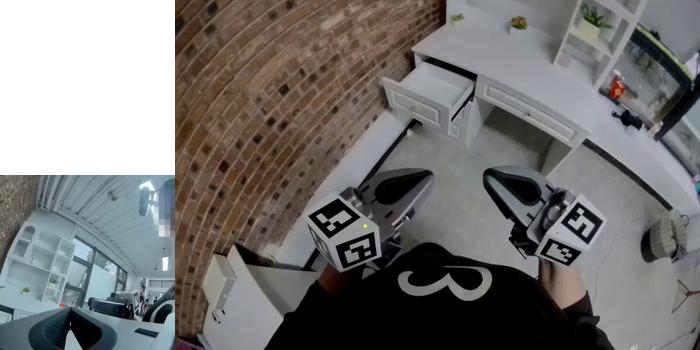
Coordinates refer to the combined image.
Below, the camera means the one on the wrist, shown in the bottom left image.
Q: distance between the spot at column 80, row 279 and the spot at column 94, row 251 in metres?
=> 1.13
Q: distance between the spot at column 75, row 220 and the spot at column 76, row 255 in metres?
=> 0.99
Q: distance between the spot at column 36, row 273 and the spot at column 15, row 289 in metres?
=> 0.48
